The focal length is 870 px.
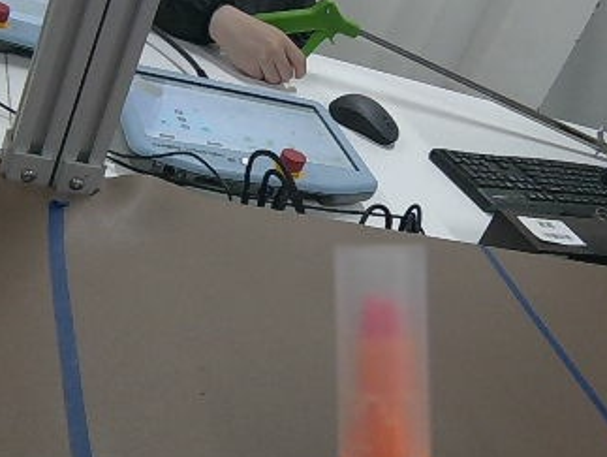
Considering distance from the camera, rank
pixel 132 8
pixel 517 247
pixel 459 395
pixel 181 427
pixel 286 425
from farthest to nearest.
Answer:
1. pixel 517 247
2. pixel 459 395
3. pixel 132 8
4. pixel 286 425
5. pixel 181 427

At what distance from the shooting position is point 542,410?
0.626 meters

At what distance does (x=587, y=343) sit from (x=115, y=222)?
15.88 inches

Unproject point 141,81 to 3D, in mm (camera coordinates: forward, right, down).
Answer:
(1007, -187, -170)

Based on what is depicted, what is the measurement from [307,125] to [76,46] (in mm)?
554

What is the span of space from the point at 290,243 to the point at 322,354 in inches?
4.97

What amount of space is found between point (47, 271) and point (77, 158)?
0.097 metres

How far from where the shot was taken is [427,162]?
121.9 centimetres

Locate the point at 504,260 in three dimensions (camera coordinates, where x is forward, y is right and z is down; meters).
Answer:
(0.806, 0.186, 0.029)

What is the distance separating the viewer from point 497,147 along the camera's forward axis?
1.386 m

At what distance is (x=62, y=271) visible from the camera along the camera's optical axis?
547mm

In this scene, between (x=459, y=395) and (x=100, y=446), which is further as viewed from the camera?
(x=459, y=395)

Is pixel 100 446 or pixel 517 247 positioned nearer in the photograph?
pixel 100 446

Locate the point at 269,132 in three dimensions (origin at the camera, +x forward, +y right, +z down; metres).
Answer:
(1.030, -0.040, -0.114)

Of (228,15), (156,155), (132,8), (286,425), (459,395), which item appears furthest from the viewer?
(228,15)

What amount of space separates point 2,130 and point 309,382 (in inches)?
18.56

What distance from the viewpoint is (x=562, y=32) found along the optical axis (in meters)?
2.345

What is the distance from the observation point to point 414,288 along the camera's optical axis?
5.69 inches

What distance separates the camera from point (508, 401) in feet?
2.037

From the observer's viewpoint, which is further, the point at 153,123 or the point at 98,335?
the point at 153,123

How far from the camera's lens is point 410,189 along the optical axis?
1117mm

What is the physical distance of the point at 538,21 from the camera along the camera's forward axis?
2421 mm

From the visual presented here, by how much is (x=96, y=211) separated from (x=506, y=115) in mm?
1078
